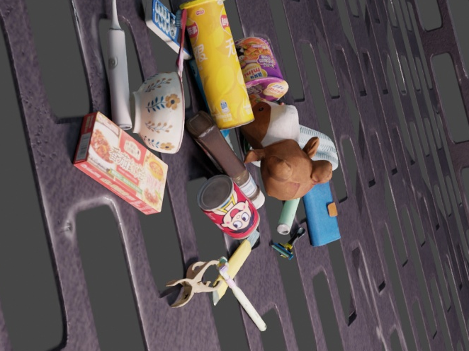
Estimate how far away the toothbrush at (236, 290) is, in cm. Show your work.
Opposite edges: (220, 259), (263, 331)
Physical span across the line of sight: about 13.3 cm
Apparent span = sqrt((263 - 220)^2 + (331 - 259)^2) = 84 px
Focal length: about 650 px
Distance = focal length * physical span / apparent span = 650 * 13.3 / 84 = 102.9 cm
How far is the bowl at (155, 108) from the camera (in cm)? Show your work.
Opposite edges: (158, 73), (158, 152)
Physical span across the line of sight: about 10.9 cm
Apparent span = 152 - 73 = 79 px
Distance = focal length * physical span / apparent span = 650 * 10.9 / 79 = 89.7 cm
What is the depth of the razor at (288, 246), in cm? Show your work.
Opposite edges: (271, 247), (305, 228)
Physical span across the line of sight: about 7.3 cm
Apparent span = sqrt((305 - 271)^2 + (247 - 228)^2) = 39 px
Distance = focal length * physical span / apparent span = 650 * 7.3 / 39 = 121.7 cm
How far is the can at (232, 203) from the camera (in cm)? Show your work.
Opposite edges: (205, 182), (252, 233)
Physical span across the line of sight: about 10.9 cm
Apparent span = sqrt((252 - 205)^2 + (233 - 182)^2) = 69 px
Distance = focal length * physical span / apparent span = 650 * 10.9 / 69 = 102.7 cm
